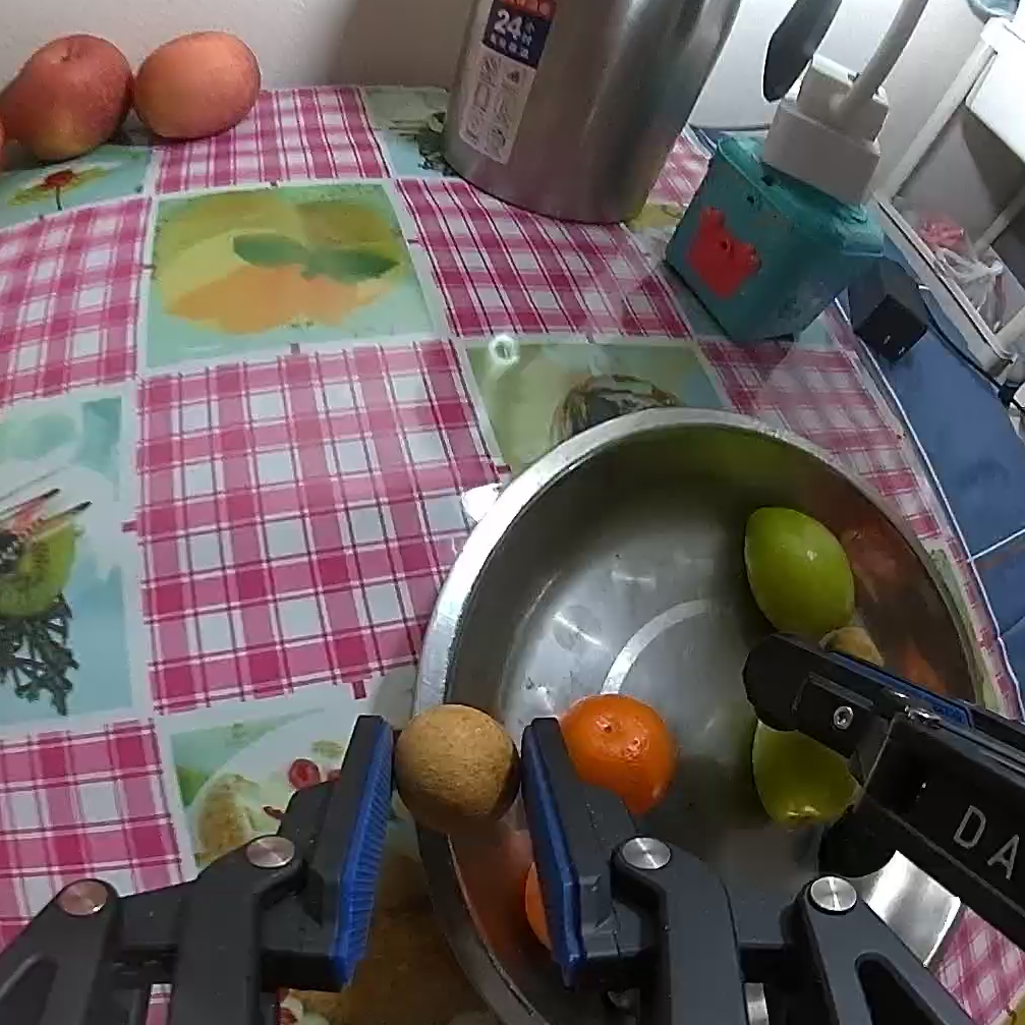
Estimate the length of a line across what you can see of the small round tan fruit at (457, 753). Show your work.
Actual span ~ 2.6 cm
Edges: (457, 704), (457, 834)
Apparent span = 834 - 704 = 130 px
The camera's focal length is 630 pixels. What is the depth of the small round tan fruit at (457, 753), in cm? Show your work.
Distance = focal length * actual span / apparent span = 630 * 2.6 / 130 = 12.6 cm
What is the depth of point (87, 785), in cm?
15.4
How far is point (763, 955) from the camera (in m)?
0.066
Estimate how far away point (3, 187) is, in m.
0.241
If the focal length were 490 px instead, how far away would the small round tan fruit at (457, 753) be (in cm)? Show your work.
Distance = focal length * actual span / apparent span = 490 * 2.6 / 130 = 9.8 cm
